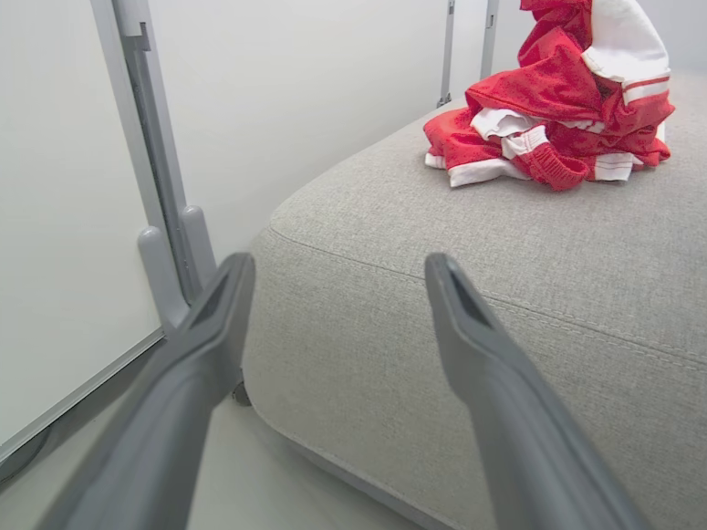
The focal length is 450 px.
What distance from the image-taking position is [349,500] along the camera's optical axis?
538 millimetres

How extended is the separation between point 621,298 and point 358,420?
22.8 cm

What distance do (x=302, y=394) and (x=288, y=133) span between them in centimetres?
55.9

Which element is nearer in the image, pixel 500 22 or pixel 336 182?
pixel 336 182

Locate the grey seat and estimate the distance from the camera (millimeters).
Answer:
(681, 303), 269 millimeters

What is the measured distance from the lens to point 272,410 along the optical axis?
1.539ft

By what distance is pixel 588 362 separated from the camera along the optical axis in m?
0.273

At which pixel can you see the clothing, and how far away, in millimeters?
(553, 117), 364 millimeters

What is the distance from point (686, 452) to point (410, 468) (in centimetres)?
20.2

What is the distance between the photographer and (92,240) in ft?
1.826

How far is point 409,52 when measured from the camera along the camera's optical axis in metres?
1.171

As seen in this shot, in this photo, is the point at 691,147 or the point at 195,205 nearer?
the point at 691,147

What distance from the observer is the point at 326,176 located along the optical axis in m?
0.490

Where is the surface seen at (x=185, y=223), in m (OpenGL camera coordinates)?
(-0.254, 0.063, -0.673)

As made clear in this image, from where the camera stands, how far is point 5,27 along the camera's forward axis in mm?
410

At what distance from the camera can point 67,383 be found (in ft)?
1.896

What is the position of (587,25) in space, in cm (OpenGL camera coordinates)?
(19.6, 20.1, -35.4)

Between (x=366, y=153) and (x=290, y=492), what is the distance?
420 millimetres
